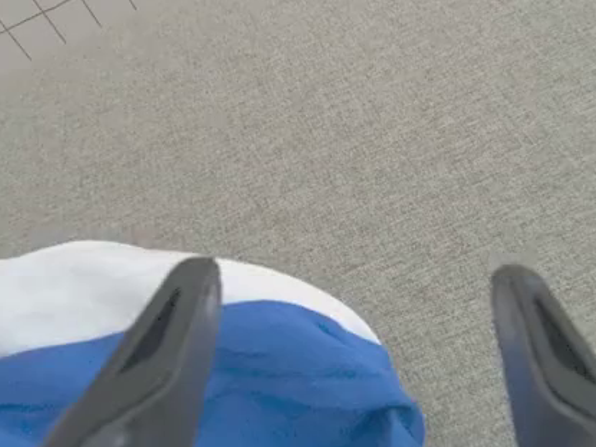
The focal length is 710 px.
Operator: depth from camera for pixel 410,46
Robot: 26.7 centimeters
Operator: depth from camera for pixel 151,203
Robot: 25.8 centimeters
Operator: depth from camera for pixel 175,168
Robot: 26.7 centimeters
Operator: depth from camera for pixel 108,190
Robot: 27.3 centimeters
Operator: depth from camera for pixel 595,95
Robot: 22.0 centimeters
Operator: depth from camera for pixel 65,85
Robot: 35.0 centimeters
